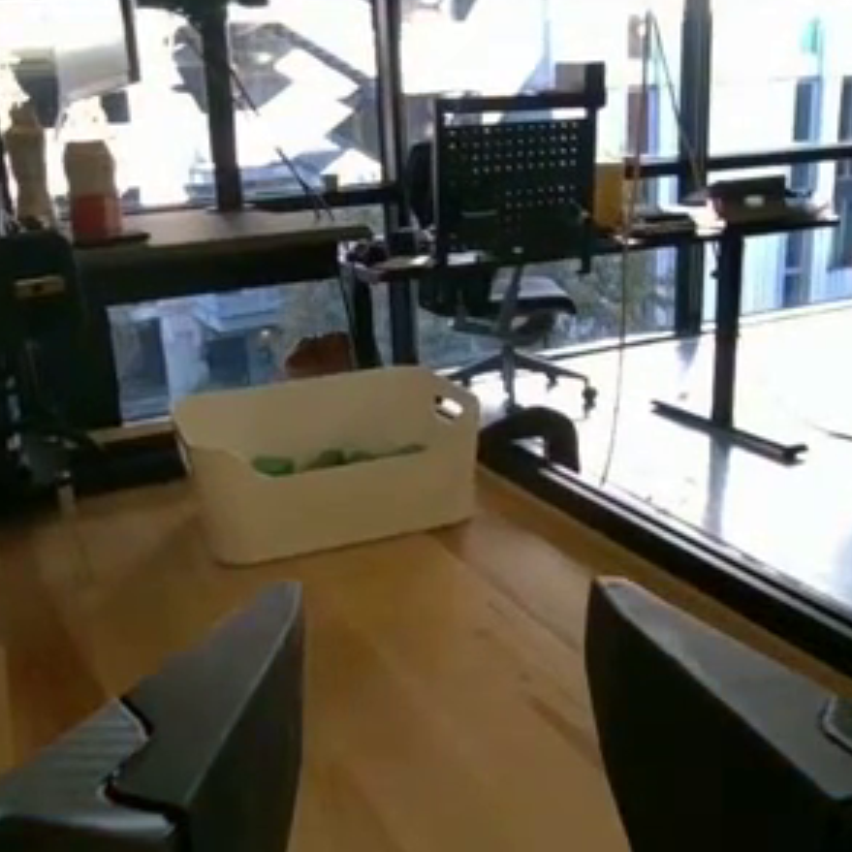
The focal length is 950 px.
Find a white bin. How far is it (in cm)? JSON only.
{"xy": [274, 516], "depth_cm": 59.5}
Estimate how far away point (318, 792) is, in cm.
38.6
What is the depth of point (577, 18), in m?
4.111
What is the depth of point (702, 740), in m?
0.076
